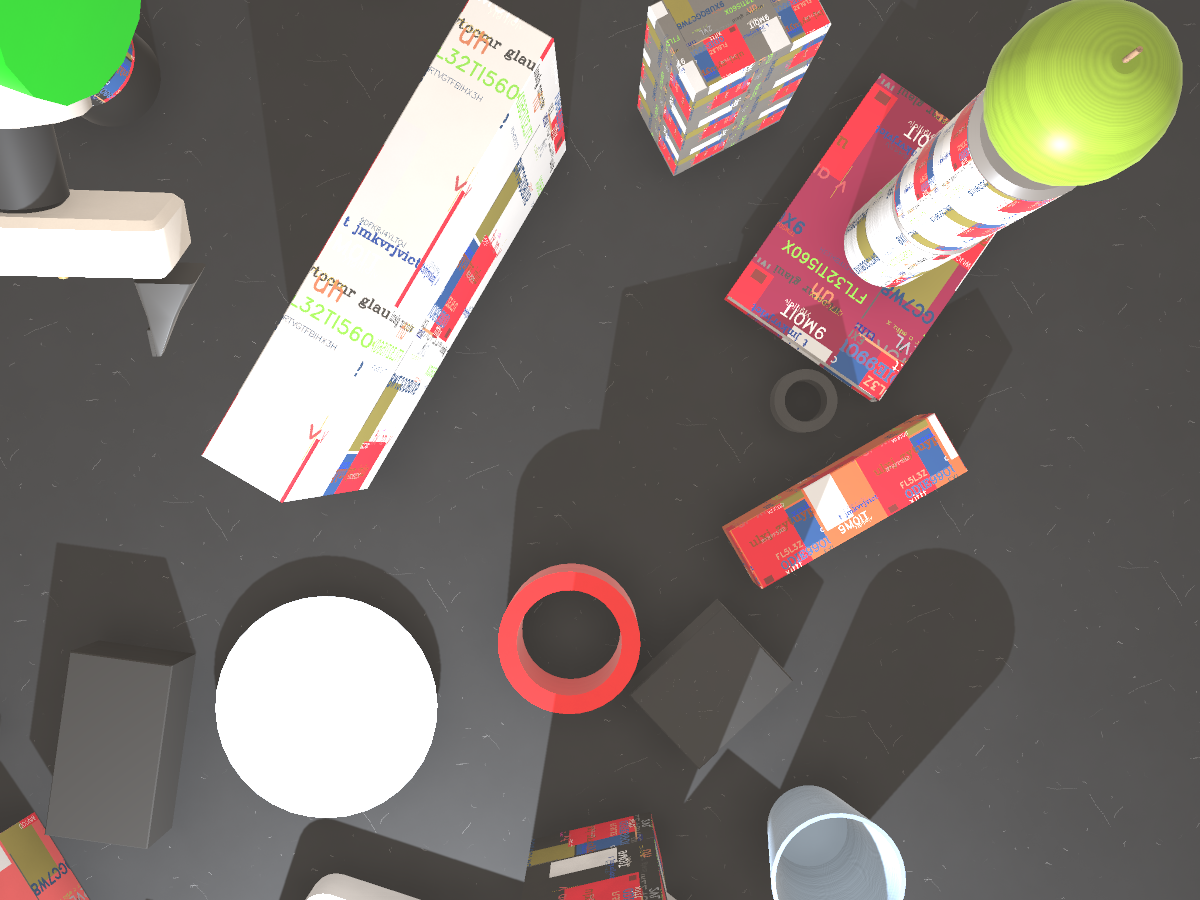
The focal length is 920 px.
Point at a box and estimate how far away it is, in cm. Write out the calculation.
Location: (401, 265)
Edge pixels: (270, 495), (542, 32)
Apparent size = √((542 − 270)² + (495 − 32)²) = 537 px
Actual size ≈ 30.3 cm
Distance = focal length × actual size ÷ apparent size = 920 × 30.3 ÷ 537 = 51.9 cm
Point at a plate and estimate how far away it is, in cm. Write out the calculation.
Location: (326, 707)
Edge pixels: (276, 608), (375, 805)
Apparent size = √((375 − 276)² + (805 − 608)²) = 220 px
Actual size ≈ 16.8 cm
Distance = focal length × actual size ÷ apparent size = 920 × 16.8 ÷ 220 = 70.3 cm
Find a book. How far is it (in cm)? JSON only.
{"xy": [815, 265], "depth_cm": 68.9}
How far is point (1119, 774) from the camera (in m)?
0.710
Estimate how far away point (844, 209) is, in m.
0.689
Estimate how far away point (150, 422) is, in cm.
71.0
